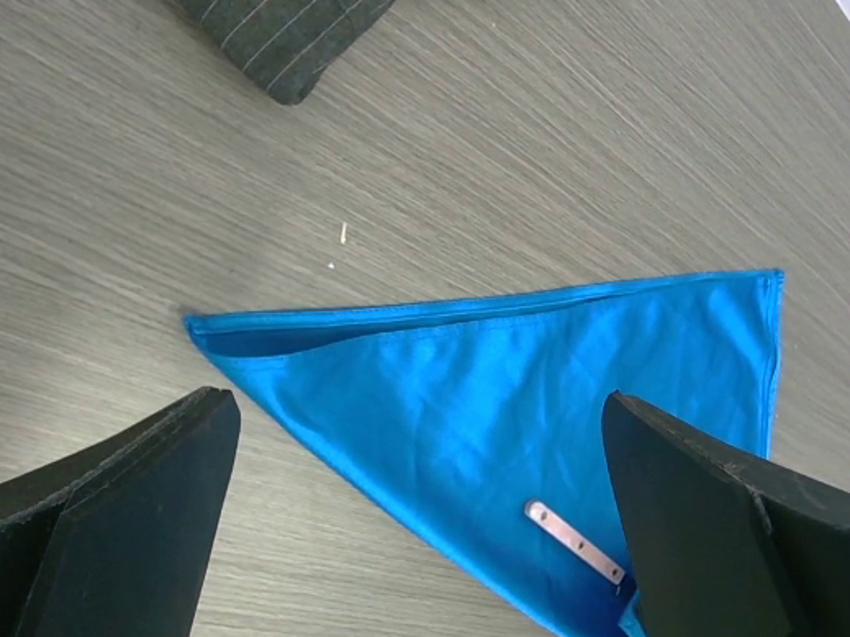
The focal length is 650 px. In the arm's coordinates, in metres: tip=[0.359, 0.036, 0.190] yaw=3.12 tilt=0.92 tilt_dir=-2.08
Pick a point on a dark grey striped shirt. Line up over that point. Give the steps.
Dark grey striped shirt: pixel (284, 0)
Spot straight below the gripper: (224, 335)
Gap right in the image ≈ 0.018 m
Gap up in the image ≈ 0.137 m
Image right, in the arm's axes = (cos(yaw), sin(yaw)) = (cos(3.12), sin(3.12)) = (-1.000, 0.022)
Image up, in the arm's axes = (-sin(yaw), cos(yaw)) = (-0.022, -1.000)
Move = gap right × image right + gap up × image up = 0.018 × (-1.000, 0.022) + 0.137 × (-0.022, -1.000) = (-0.021, -0.137) m
Goal = tip + move = (0.359, 0.036) + (-0.021, -0.137) = (0.338, -0.101) m
Distance to move = √((-0.021)² + (-0.137)²) = 0.139 m
Lined up to begin with (within 0.02 m)? 0.139 ≥ 0.02, so no
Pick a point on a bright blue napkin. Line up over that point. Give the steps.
Bright blue napkin: pixel (457, 410)
Spot straight below the gripper: (224, 335)
Gap right in the image ≈ 0.133 m
Gap up in the image ≈ -0.052 m
Image right, in the arm's axes = (cos(yaw), sin(yaw)) = (cos(3.12), sin(3.12)) = (-1.000, 0.022)
Image up, in the arm's axes = (-sin(yaw), cos(yaw)) = (-0.022, -1.000)
Move = gap right × image right + gap up × image up = 0.133 × (-1.000, 0.022) + (-0.052) × (-0.022, -1.000) = (-0.132, 0.055) m
Goal = tip + move = (0.359, 0.036) + (-0.132, 0.055) = (0.227, 0.091) m
Distance to move = √((-0.132)² + 0.055²) = 0.143 m
Lined up to begin with (within 0.02 m)? 0.143 ≥ 0.02, so no
